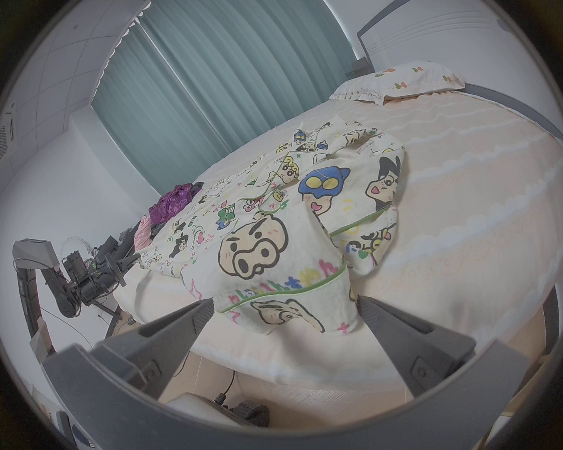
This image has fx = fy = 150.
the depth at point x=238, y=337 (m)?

0.112 metres

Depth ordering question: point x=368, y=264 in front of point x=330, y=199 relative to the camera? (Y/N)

Y

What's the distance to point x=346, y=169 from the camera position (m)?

0.125 metres

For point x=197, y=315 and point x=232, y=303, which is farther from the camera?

point x=232, y=303

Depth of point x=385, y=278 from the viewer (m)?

0.086 metres

